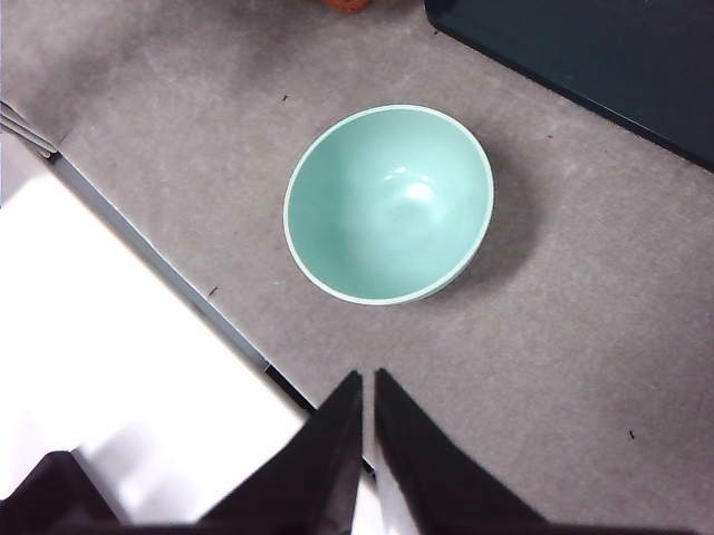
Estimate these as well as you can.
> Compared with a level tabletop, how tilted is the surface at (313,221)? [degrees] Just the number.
62
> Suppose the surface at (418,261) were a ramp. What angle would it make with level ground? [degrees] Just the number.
20
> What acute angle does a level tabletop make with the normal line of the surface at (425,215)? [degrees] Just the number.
87
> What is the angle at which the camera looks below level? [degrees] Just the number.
66
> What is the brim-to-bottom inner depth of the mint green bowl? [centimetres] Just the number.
4.8
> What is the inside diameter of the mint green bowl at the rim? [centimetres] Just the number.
11.5
